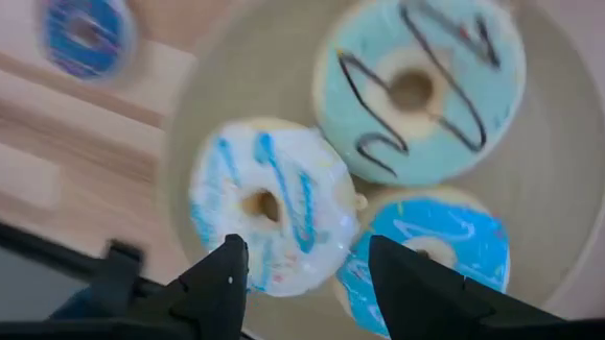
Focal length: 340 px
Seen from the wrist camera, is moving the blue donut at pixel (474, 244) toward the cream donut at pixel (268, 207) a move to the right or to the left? Left.
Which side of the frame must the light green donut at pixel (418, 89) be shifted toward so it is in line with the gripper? Left.
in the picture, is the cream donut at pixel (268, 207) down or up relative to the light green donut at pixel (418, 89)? Down.
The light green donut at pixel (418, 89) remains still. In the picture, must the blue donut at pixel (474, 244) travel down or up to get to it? Up.
